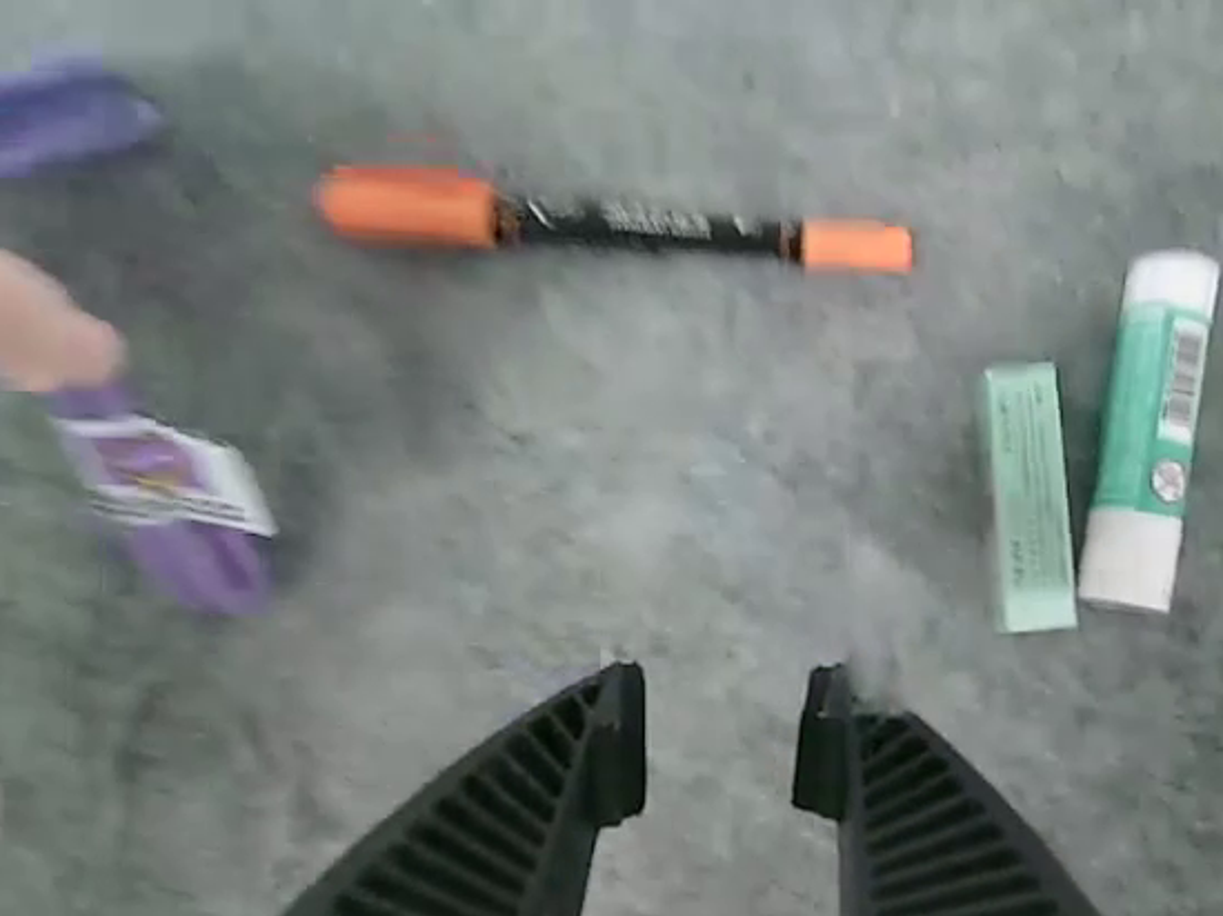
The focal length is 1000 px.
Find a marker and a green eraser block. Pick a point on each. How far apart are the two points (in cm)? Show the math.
Marker: pixel (610, 221), depth: about 25.5 cm
Green eraser block: pixel (1021, 494), depth: about 23.7 cm
Gap across the image: about 12.2 cm
Depth gap = 25.5 - 23.7 = 1.8 cm
Distance = sqrt(gap across the image^2 + depth gap^2) = sqrt(12.2^2 + 1.8^2) = 12.3 cm
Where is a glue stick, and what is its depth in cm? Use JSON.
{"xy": [1150, 430], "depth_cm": 23.0}
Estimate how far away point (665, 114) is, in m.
0.261
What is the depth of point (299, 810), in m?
0.233
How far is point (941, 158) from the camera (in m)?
0.261
